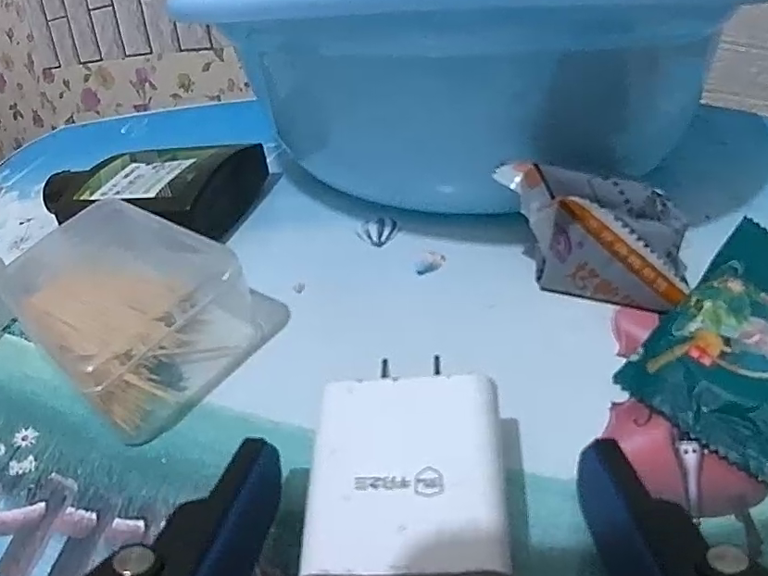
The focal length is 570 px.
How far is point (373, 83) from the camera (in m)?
0.158
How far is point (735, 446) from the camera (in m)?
0.121
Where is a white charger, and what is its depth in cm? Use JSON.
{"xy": [408, 519], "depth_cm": 9.6}
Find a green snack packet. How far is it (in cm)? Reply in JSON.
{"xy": [737, 360], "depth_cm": 13.3}
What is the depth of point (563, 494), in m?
0.123
